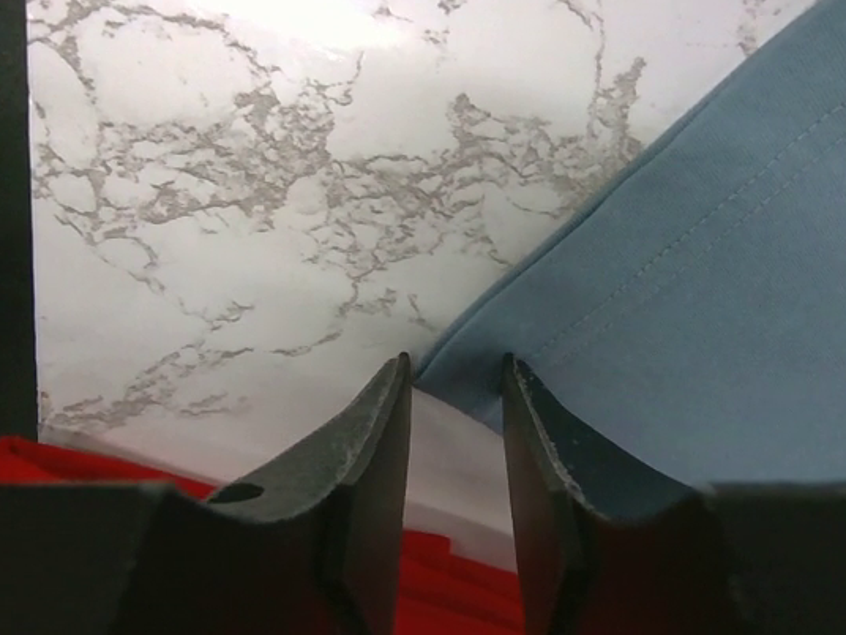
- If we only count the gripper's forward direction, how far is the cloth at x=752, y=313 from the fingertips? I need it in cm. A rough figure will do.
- Something like 1 centimeter.
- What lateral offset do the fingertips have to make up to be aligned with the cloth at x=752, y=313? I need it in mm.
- 70 millimeters right or so.
